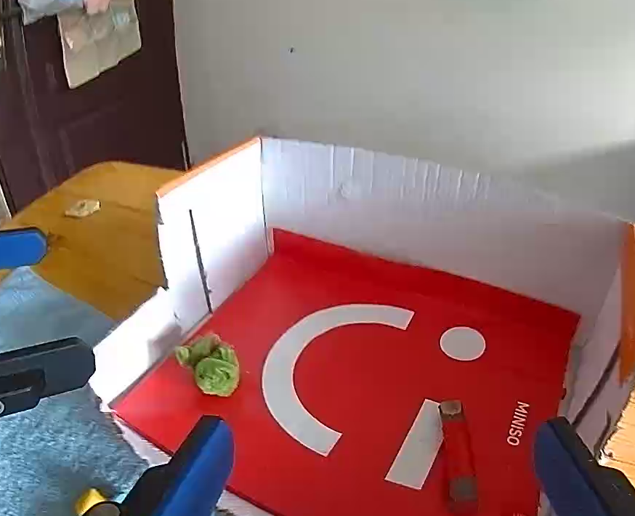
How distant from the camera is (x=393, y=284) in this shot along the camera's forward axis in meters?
0.340

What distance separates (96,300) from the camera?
369 millimetres

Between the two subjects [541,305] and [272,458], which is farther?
[541,305]

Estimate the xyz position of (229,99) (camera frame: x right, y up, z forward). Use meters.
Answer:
(-0.337, 0.588, 1.575)

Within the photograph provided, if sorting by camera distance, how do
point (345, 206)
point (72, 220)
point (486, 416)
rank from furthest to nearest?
point (72, 220)
point (345, 206)
point (486, 416)

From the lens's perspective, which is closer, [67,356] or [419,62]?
[67,356]

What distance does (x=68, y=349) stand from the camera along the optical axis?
0.125m

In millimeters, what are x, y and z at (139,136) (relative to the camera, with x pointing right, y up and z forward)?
(-679, 463, 1569)

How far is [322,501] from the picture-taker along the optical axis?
0.205 metres

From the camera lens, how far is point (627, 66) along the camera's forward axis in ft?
2.860

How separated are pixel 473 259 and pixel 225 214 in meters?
0.182

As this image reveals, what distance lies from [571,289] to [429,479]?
0.159 meters

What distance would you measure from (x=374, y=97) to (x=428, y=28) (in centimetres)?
27.7

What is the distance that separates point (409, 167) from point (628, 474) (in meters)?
0.249

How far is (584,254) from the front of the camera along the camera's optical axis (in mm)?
250

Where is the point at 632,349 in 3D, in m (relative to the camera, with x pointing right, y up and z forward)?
(0.130, -0.036, 0.150)

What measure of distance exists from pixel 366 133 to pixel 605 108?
72.7cm

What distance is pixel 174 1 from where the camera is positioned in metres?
1.443

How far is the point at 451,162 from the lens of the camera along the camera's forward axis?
129.2cm

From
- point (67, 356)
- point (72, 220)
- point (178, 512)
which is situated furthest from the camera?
point (72, 220)

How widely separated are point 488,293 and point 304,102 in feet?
4.153

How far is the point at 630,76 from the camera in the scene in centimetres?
88.1
